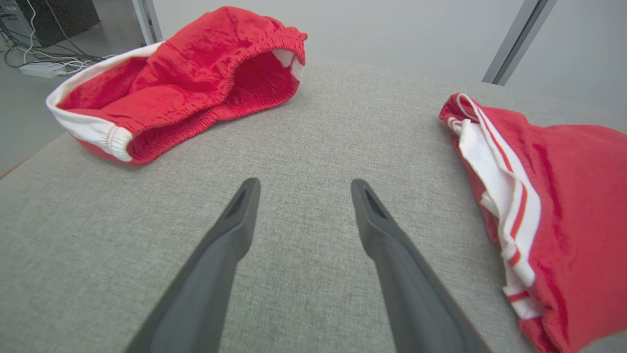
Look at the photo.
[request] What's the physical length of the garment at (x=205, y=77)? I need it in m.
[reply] It comes to about 0.202 m.
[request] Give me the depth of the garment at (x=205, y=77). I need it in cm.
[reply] 24.4 cm.
